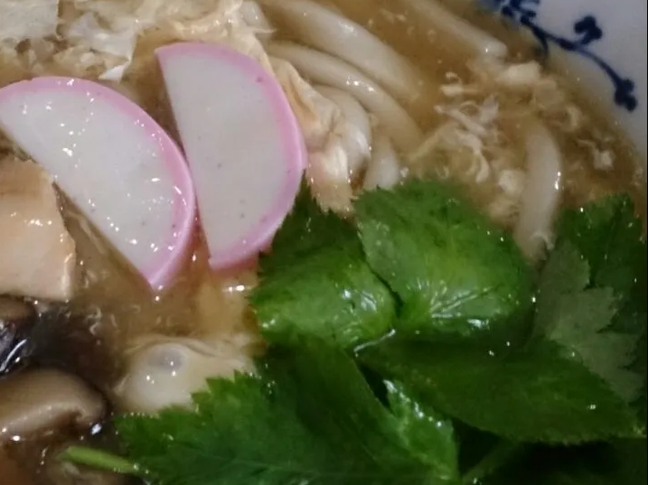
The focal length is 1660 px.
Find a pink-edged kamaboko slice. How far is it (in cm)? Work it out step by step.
Pixel: (234, 147)
Edge pixels: (210, 46), (258, 250)
Size in the image = √((258 - 210)² + (250 - 46)²) = 210 px
Real size ≈ 4.6 cm
Depth = focal length × real size / size in the image = 1660 × 4.6 / 210 = 36.4 cm
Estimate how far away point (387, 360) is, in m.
0.309
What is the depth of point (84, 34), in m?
0.391
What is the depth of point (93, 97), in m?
0.371
